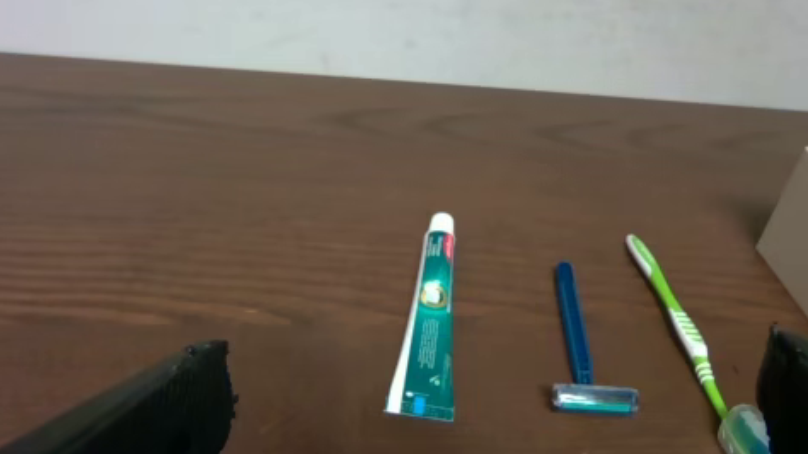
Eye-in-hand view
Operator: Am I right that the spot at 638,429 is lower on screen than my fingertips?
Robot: yes
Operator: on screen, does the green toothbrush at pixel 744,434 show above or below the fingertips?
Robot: below
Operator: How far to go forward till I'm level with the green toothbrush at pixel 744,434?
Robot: 11.1 cm
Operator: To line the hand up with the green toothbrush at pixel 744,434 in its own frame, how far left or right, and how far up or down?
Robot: right: 12.5 cm, down: 15.9 cm
